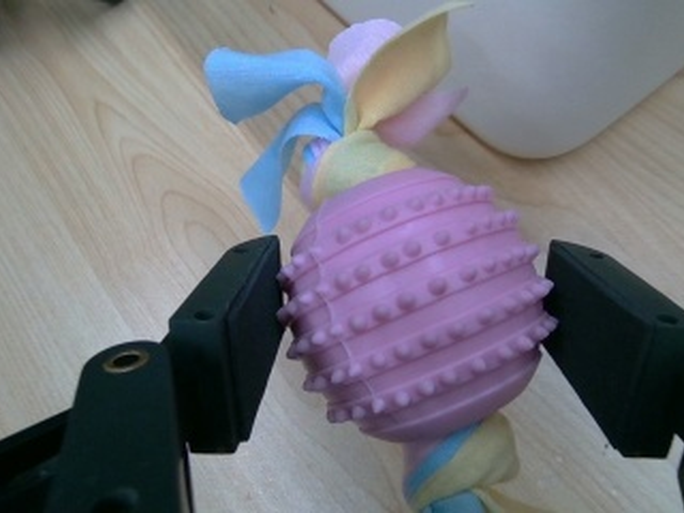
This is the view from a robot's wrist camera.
Is it the pink studded rubber ball toy @ (415, 311) or the spot at (667, 469) that's closer to the camera?
That would be the pink studded rubber ball toy @ (415, 311).

What's the camera-distance offset of the spot at (140, 127) beyond the spot at (336, 178)?
The spot at (140, 127) is farther by 14.7 centimetres.

Figure out the depth difference between the spot at (150, 325) and the closer spot at (516, 253)
Estimated 12.2 centimetres.

Of the spot at (116, 227) and the spot at (447, 287), which lies nearer to the camera?
The spot at (447, 287), by the look of it.

How far is the spot at (447, 287) from the pink studded rubber ball toy @ (415, 311)?
They're about 0.7 centimetres apart.

